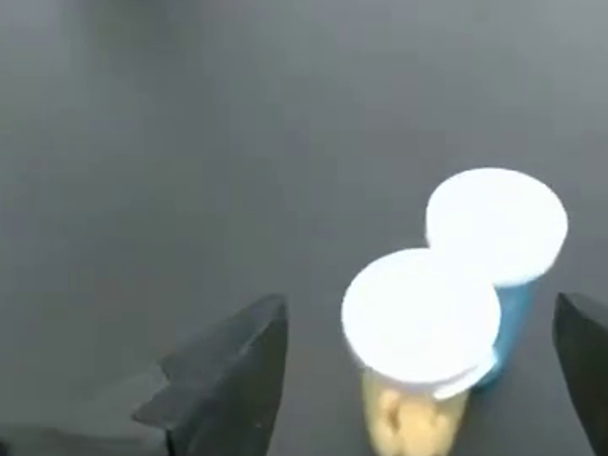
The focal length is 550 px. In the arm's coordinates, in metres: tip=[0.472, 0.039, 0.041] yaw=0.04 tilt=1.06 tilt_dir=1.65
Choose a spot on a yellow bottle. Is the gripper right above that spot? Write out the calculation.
Yellow bottle: at (416, 357)
Going straight down, the gripper lands at: (419, 314)
Error right in the picture ≈ -0.001 m
Error up in the picture ≈ -0.013 m
Picture right, in the arm's axes = (cos(yaw), sin(yaw)) = (cos(0.04), sin(0.04)) = (0.999, 0.040)
Picture up, in the arm's axes = (-sin(yaw), cos(yaw)) = (-0.040, 0.999)
Move = error right × picture right + error up × picture up = -0.001 × (0.999, 0.040) + (-0.013) × (-0.040, 0.999) = (0.000, -0.013) m
New position = tip + move = (0.472, 0.039) + (0.000, -0.013) = (0.472, 0.026) m
Length of the move = √(0.000² + (-0.013)²) = 0.013 m
Lined up (within 0.02 m)? 0.013 < 0.02, so yes
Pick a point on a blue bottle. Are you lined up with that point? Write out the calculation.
Blue bottle: at (500, 254)
Going straight down, the gripper lands at: (419, 314)
Error right in the picture ≈ 0.016 m
Error up in the picture ≈ 0.007 m
Picture right, in the arm's axes = (cos(yaw), sin(yaw)) = (cos(0.04), sin(0.04)) = (0.999, 0.040)
Picture up, in the arm's axes = (-sin(yaw), cos(yaw)) = (-0.040, 0.999)
Move = error right × picture right + error up × picture up = 0.016 × (0.999, 0.040) + 0.007 × (-0.040, 0.999) = (0.016, 0.008) m
New position = tip + move = (0.472, 0.039) + (0.016, 0.008) = (0.488, 0.047) m
Length of the move = √(0.016² + 0.008²) = 0.018 m
Lined up (within 0.02 m)? 0.018 < 0.02, so yes
